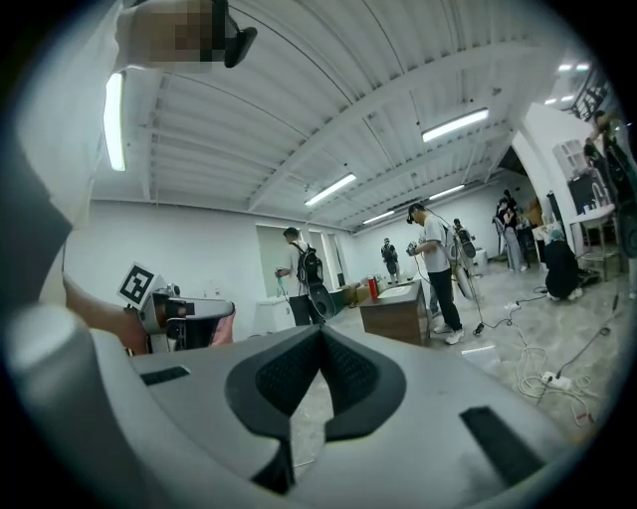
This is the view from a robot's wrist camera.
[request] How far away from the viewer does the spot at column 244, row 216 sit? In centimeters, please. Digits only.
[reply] 336.0
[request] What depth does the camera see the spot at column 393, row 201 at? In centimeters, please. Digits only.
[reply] 452.2
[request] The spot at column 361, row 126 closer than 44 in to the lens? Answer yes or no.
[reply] No.
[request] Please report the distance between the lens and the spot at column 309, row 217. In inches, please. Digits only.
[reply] 180.9
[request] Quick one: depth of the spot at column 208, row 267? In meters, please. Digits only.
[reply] 2.526
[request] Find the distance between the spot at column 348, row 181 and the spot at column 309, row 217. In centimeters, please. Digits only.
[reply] 218.0
